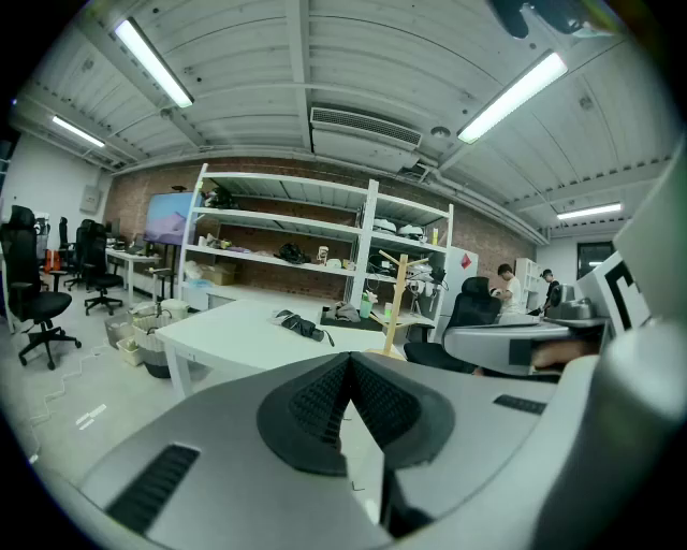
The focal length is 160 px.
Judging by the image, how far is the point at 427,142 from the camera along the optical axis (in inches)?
67.66

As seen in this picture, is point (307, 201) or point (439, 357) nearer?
point (439, 357)

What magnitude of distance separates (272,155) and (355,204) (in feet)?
5.00

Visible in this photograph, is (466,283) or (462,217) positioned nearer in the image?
(466,283)

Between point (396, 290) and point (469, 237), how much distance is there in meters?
2.98

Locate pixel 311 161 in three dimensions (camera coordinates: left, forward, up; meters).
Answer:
(0.521, 2.108, 1.664)

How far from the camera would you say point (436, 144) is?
170.6cm

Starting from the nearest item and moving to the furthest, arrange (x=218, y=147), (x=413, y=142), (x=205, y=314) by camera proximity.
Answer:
(x=205, y=314)
(x=413, y=142)
(x=218, y=147)

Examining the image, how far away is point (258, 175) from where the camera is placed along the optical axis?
4.654 ft

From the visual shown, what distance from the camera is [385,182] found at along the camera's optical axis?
7.349 feet

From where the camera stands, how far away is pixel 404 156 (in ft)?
5.66

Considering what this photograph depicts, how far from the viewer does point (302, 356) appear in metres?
0.43

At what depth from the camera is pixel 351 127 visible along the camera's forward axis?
1422mm

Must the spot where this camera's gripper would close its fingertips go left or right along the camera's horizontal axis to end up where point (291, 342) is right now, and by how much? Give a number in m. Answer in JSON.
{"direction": "left", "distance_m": 0.194}

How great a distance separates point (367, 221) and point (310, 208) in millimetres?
967

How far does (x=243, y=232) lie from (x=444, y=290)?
2702 millimetres

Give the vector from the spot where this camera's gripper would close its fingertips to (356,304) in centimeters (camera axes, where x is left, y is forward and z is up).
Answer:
(-9.0, 145.6, -25.2)

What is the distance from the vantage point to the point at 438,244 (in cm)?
183.8

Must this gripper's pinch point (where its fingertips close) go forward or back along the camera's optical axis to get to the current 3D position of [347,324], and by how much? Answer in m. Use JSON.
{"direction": "forward", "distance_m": 0.619}

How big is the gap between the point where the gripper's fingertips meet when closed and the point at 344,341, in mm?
522

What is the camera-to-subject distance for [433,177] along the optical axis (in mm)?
2018

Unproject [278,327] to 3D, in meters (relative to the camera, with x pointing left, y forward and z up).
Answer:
(0.275, 0.607, -0.216)

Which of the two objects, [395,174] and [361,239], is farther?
[395,174]

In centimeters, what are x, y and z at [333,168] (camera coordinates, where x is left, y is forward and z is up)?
(20.1, 215.0, 155.9)

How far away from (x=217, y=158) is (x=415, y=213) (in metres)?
3.21

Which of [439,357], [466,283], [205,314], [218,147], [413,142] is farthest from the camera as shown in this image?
[218,147]

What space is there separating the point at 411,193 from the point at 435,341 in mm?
2139
